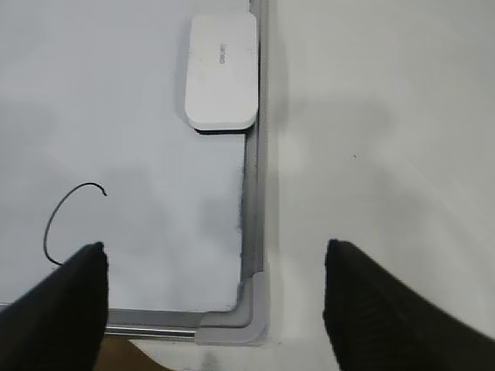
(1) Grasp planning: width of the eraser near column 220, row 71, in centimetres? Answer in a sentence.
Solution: The real-world width of the eraser near column 220, row 71 is close to 6.0 cm.
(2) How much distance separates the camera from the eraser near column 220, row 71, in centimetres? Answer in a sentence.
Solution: In this image, the depth of the eraser near column 220, row 71 is roughly 36.0 cm.
